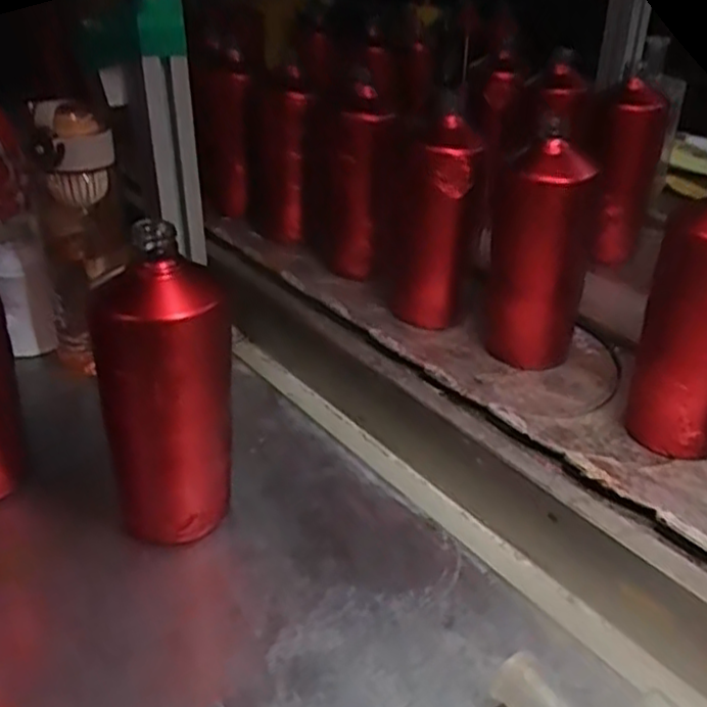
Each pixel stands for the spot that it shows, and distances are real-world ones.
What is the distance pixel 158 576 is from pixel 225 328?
17.4 centimetres

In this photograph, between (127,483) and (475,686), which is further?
(127,483)

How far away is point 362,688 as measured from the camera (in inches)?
16.61

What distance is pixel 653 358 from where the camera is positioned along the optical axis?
566 millimetres

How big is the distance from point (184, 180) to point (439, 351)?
329 mm

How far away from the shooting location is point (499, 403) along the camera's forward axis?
0.624 meters

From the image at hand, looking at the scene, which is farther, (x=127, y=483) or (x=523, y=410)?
(x=523, y=410)

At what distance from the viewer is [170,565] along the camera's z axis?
50.1cm

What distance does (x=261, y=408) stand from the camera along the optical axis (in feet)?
2.244

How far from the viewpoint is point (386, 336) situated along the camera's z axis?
722 millimetres

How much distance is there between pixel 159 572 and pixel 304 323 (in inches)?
11.96

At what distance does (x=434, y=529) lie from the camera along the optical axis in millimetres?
542

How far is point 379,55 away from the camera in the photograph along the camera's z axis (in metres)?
1.300

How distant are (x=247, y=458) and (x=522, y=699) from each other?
0.295 meters

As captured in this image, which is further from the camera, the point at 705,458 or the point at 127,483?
the point at 705,458

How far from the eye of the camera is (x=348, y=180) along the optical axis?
855mm

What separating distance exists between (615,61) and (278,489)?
88.5cm

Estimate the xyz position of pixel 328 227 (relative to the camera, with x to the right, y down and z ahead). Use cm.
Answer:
(-3.0, -15.1, 88.6)

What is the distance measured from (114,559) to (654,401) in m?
0.410

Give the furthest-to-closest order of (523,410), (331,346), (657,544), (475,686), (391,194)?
(391,194), (331,346), (523,410), (657,544), (475,686)

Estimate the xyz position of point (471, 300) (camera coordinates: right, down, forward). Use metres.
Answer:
(0.115, -0.051, 0.722)

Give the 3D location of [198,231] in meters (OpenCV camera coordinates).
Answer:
(-0.169, -0.133, 0.806)

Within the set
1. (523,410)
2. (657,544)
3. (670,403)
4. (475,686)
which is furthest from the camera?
(523,410)
